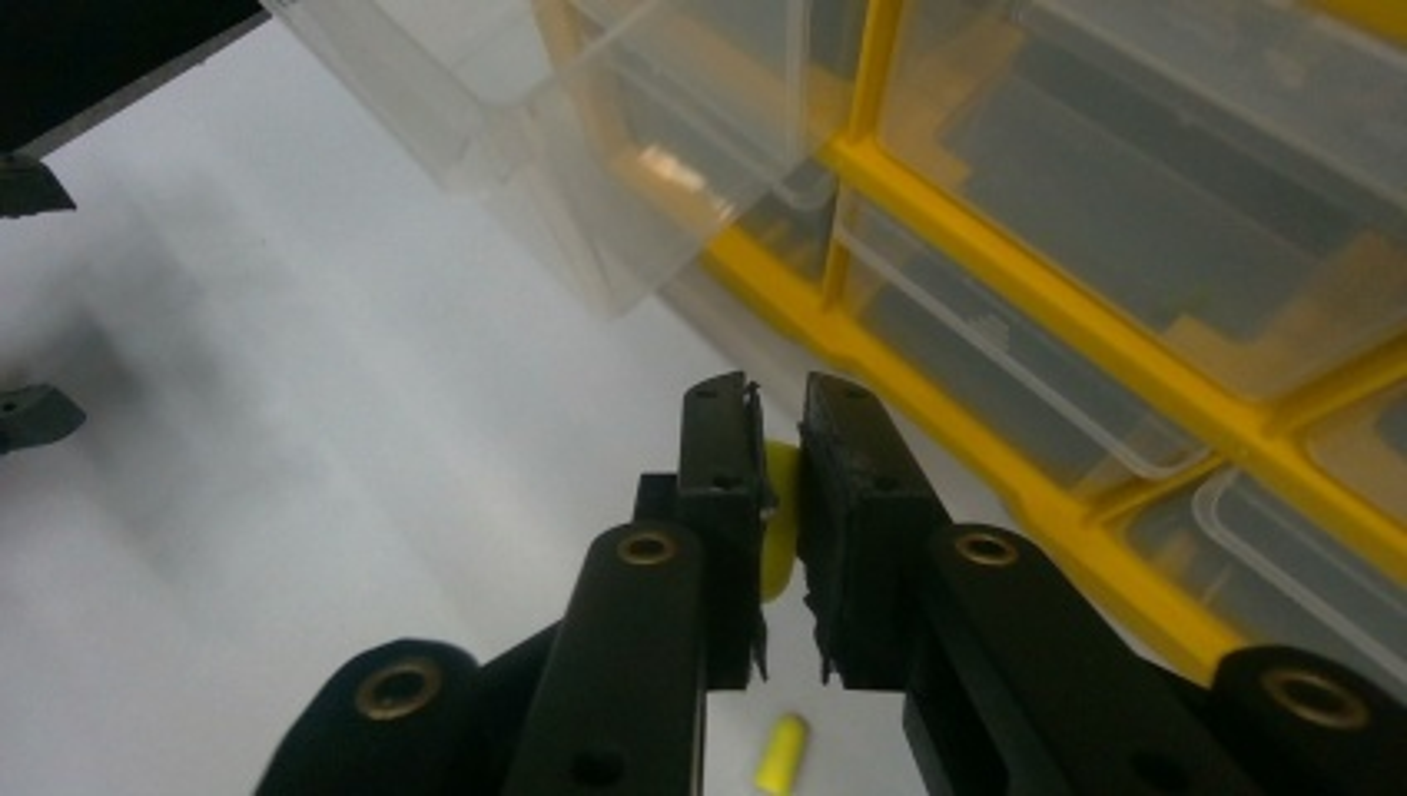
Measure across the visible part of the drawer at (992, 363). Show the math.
Physical size ≈ 11.1 cm
Edges: (850, 259), (1150, 479)
Apparent size = sqrt((1150 - 850)^2 + (479 - 259)^2) = 372 px
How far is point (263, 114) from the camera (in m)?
0.382
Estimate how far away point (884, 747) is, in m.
0.248
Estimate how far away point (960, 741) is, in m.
0.065
